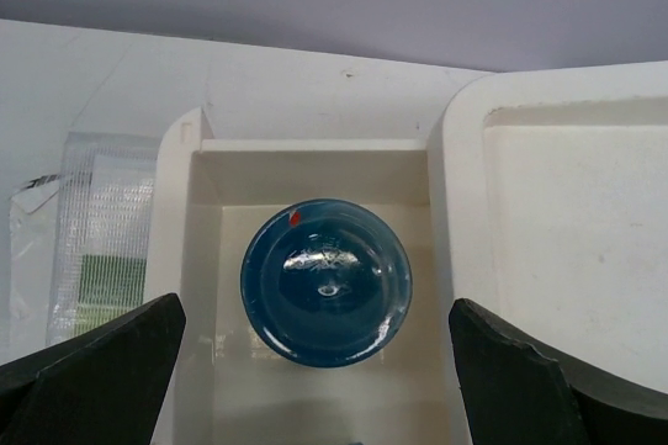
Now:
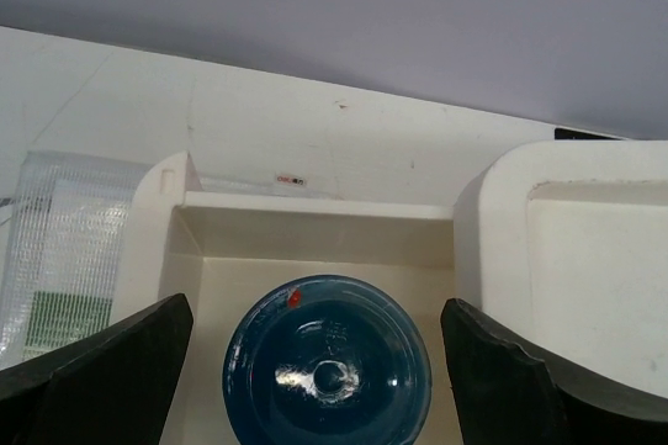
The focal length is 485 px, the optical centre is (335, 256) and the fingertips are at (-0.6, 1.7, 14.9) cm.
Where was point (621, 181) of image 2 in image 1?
[564, 103]
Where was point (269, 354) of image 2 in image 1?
[278, 262]
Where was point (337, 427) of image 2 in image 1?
[335, 316]
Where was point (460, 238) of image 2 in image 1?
[432, 166]
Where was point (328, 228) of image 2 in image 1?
[324, 165]
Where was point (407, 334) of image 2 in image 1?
[388, 240]
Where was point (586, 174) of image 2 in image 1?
[533, 98]
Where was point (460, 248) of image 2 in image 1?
[432, 175]
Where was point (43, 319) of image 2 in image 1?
[92, 279]
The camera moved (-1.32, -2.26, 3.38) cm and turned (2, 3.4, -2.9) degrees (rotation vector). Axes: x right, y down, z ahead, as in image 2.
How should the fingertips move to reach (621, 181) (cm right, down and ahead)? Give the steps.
In image 1: (564, 103)
Lens distortion: small
With the camera's turn undone = (564, 103) rotated by (-2, -3.4, 2.9) degrees = (534, 136)
Shift in x = 534 - 621 = -87 px
Pixels from centre = 534 - 335 = 199 px
Depth = (focal length * move right - pixels from centre * move ahead) / shift = (485 * (-1.32) - 199 * 3.38) / (-87) = (-640.2 - 672.62) / (-87) = -1312.82 / (-87) = 15.1 cm
Right of the camera = (x - centre x) * depth / focal length = (621 - 335) * 15.1 / 485 = 8.9 cm
Down from the camera = (y - centre y) * depth / focal length = (181 - 256) * 15.1 / 485 = -2.3 cm
Offset = (right, down, depth) - fingertips = (8.9, -2.3, 15.1) - (-0.6, 1.7, 14.9) = (9.5, -4.0, 0.2) cm
If I closed now, would that point be between the fingertips? no
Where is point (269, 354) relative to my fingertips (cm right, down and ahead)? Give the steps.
In image 1: (278, 262)
Lens distortion: small
With the camera's turn undone = (278, 262) rotated by (-2, -3.4, 2.9) degrees = (248, 275)
Shift in y = 275 - 354 = -79 px
Pixels from centre = 275 - 256 = 19 px
Depth = (focal length * move down - pixels from centre * move ahead) / shift = (485 * (-2.26) - 19 * 3.38) / (-79) = (-1096.1 - 64.22) / (-79) = -1160.32 / (-79) = 14.7 cm
Right of the camera = (x - centre x) * depth / focal length = (269 - 335) * 14.7 / 485 = -2.0 cm
Down from the camera = (y - centre y) * depth / focal length = (354 - 256) * 14.7 / 485 = 3.0 cm
Offset = (right, down, depth) - fingertips = (-2.0, 3.0, 14.7) - (-0.6, 1.7, 14.9) = (-1.4, 1.3, -0.2) cm
If I closed now, would that point be between the fingertips? yes
